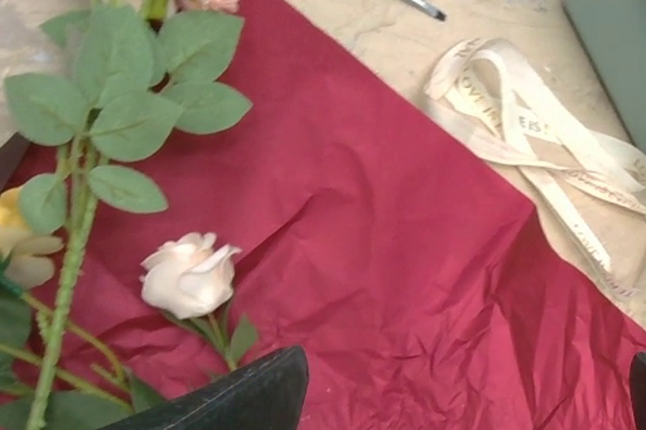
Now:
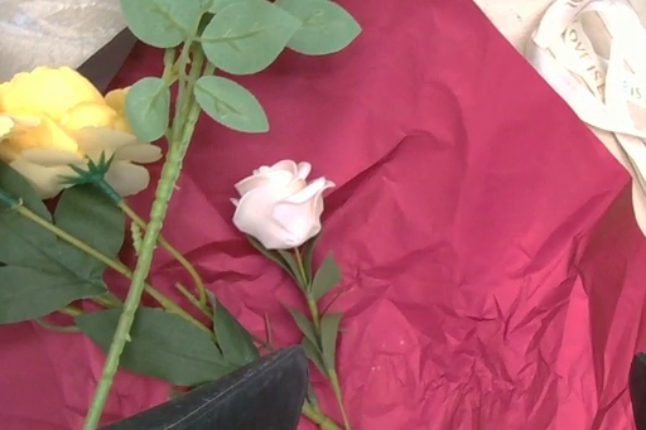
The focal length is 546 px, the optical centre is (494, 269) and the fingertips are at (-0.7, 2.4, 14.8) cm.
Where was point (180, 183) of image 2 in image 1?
[87, 268]
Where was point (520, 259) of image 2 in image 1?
[437, 295]
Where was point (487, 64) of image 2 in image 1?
[383, 120]
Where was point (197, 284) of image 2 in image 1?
[112, 362]
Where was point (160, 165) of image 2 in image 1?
[62, 255]
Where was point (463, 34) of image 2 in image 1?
[356, 95]
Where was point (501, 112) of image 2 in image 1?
[402, 162]
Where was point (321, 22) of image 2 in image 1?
[211, 102]
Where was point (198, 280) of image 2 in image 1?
[113, 358]
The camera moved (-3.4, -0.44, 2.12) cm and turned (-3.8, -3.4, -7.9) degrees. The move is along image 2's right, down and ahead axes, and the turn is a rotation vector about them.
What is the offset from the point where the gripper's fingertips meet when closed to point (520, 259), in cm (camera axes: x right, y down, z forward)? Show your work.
In image 1: (437, 295)
Lens distortion: small
With the camera's turn undone = (437, 295) rotated by (3.8, 3.4, 7.9) degrees = (469, 253)
Parallax in x = 469 - 520 = -51 px
Pixels from centre = 469 - 494 = -25 px
Depth = (focal length * move right - pixels from centre * move ahead) / parallax = (546 * (-3.4) - (-25) * 2.12) / (-51) = (-1856.4 - (-53)) / (-51) = -1803.4 / (-51) = 35.4 cm
Right of the camera = (x - centre x) * depth / focal length = (520 - 494) * 35.4 / 546 = 1.7 cm
Down from the camera = (y - centre y) * depth / focal length = (259 - 269) * 35.4 / 546 = -0.6 cm
Offset = (right, down, depth) - fingertips = (1.7, -0.6, 35.4) - (-0.7, 2.4, 14.8) = (2.4, -3.0, 20.6) cm
If I closed now, would that point be between the fingertips? no
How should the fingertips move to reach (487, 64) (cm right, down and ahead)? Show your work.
In image 1: (383, 120)
Lens distortion: small
With the camera's turn undone = (383, 120) rotated by (3.8, 3.4, 7.9) degrees = (438, 70)
Parallax in x = 438 - 487 = -49 px
Pixels from centre = 438 - 494 = -56 px
Depth = (focal length * move right - pixels from centre * move ahead) / parallax = (546 * (-3.4) - (-56) * 2.12) / (-49) = (-1856.4 - (-118.72)) / (-49) = -1737.68 / (-49) = 35.5 cm
Right of the camera = (x - centre x) * depth / focal length = (487 - 494) * 35.5 / 546 = -0.5 cm
Down from the camera = (y - centre y) * depth / focal length = (64 - 269) * 35.5 / 546 = -13.3 cm
Offset = (right, down, depth) - fingertips = (-0.5, -13.3, 35.5) - (-0.7, 2.4, 14.8) = (0.2, -15.7, 20.7) cm
If I closed now, would that point be between the fingertips? no
